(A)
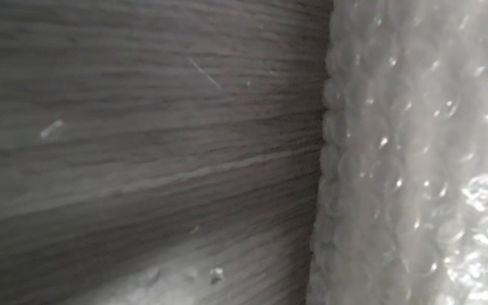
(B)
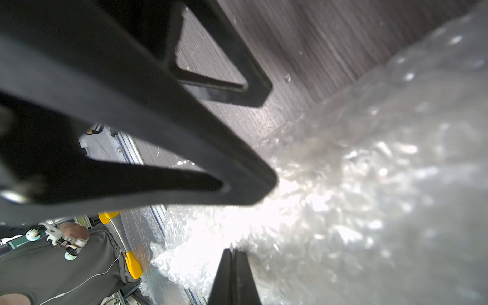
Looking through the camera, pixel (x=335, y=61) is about 10.2 cm away.
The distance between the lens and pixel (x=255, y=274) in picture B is 9.9 cm.
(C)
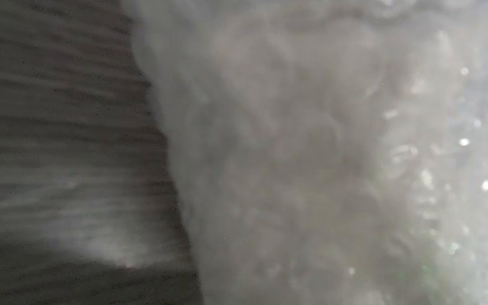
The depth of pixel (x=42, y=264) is 8.0 cm.
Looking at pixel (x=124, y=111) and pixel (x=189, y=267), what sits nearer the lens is pixel (x=124, y=111).
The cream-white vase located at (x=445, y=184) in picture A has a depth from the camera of 8.1 cm.
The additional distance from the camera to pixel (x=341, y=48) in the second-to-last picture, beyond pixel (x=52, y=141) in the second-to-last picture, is 5.2 cm.
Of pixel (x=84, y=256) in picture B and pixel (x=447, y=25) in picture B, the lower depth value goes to pixel (x=447, y=25) in picture B.
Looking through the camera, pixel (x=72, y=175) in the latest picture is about 7.8 cm away.
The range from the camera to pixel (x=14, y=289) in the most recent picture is 7.9 cm.
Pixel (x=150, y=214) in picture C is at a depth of 9.0 cm.
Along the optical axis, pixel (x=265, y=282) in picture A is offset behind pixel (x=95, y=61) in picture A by 4.1 cm.
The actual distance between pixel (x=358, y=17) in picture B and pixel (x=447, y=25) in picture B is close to 3.3 cm.
